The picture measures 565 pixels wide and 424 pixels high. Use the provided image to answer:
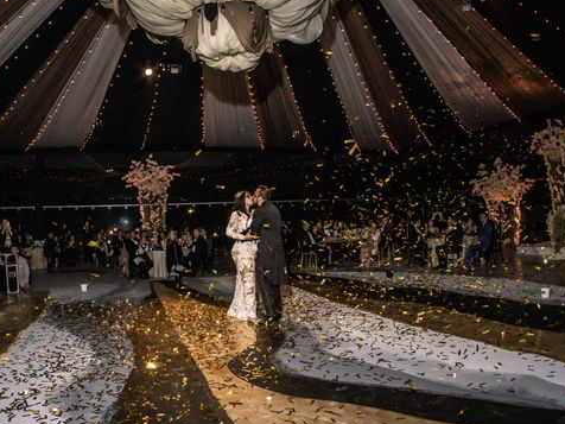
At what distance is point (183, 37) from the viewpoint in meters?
4.85

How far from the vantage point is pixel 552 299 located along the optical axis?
285 inches

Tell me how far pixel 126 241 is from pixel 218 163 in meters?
6.24

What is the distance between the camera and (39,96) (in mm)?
10263

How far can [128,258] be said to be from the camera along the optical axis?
11.6 meters

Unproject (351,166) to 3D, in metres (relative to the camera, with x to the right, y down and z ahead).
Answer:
(2.24, -1.47, 17.98)

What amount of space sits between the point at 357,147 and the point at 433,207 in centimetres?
332

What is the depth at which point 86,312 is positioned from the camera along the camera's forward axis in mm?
7028

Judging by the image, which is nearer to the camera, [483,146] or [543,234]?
[483,146]

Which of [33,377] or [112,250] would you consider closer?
[33,377]

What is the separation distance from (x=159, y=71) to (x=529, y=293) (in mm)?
7345

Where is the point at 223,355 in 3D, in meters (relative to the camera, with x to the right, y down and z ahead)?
(-0.50, 1.22, 4.70)

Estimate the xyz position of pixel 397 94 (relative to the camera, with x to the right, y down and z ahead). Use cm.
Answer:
(217, -224, 1056)

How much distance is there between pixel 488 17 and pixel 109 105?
8.11 meters

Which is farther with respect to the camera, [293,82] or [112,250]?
[112,250]

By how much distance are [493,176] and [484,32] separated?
7865 mm

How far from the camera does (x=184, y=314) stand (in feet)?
22.4

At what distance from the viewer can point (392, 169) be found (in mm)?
17488

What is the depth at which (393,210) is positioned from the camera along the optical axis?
18.0m

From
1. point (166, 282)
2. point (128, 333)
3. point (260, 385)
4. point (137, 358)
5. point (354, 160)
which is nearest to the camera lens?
point (260, 385)

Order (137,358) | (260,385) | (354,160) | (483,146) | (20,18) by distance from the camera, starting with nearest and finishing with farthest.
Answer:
(260,385), (137,358), (20,18), (483,146), (354,160)

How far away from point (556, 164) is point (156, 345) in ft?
34.2

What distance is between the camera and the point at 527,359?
176 inches
